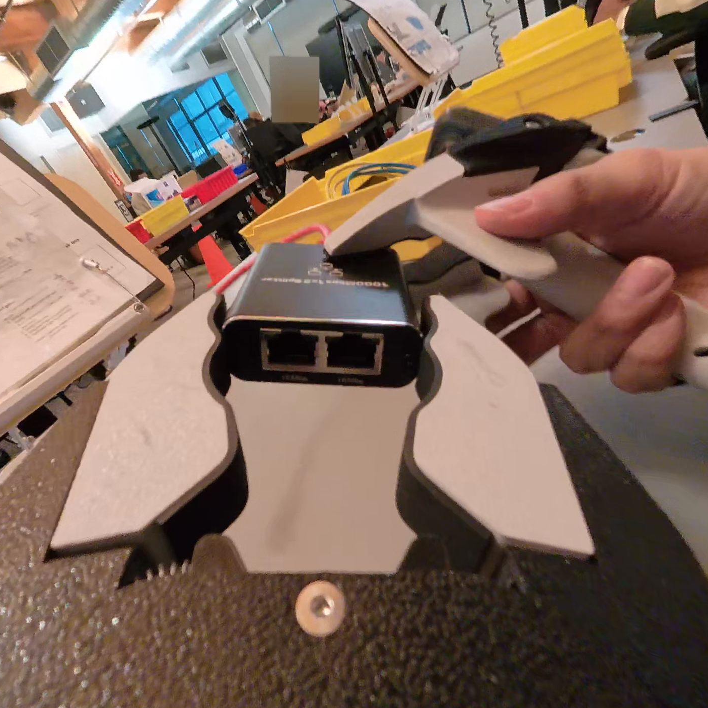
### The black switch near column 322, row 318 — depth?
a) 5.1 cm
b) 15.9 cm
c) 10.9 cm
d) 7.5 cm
c

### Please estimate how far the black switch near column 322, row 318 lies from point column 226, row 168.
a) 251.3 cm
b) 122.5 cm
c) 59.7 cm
a

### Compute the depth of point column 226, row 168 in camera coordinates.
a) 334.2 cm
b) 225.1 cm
b

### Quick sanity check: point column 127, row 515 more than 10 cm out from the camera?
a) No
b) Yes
a

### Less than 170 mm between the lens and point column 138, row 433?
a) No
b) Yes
b

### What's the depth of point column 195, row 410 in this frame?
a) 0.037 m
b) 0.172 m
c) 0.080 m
c

